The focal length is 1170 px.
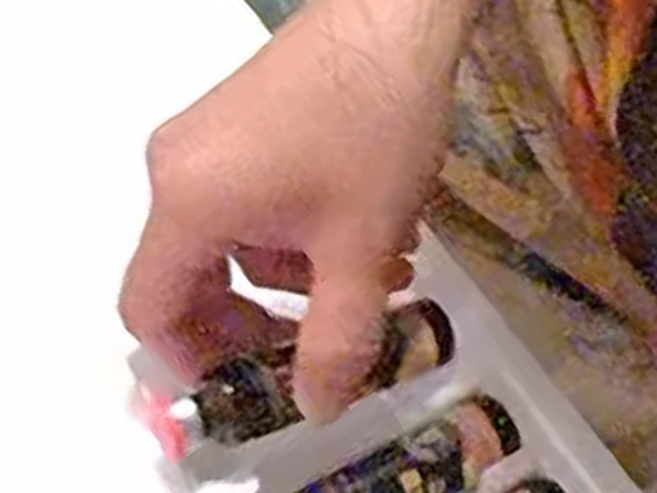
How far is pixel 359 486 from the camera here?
0.31m

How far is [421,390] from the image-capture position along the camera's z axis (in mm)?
333

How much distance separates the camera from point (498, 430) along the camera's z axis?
325mm

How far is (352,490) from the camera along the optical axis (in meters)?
0.31

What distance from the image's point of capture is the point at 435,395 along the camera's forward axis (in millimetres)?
332

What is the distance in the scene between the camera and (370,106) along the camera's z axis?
0.915 ft

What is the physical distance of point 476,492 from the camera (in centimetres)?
31.5

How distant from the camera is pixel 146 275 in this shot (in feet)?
0.97
